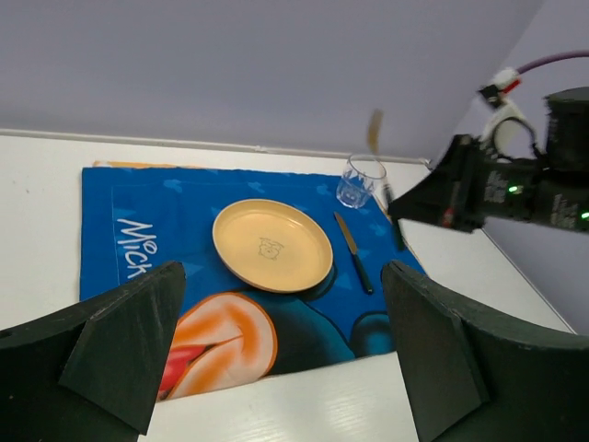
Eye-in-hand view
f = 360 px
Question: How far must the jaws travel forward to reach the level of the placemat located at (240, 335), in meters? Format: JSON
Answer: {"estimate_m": 0.102}

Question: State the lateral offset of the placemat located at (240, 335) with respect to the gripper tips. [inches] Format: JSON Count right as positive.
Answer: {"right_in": -2.6}

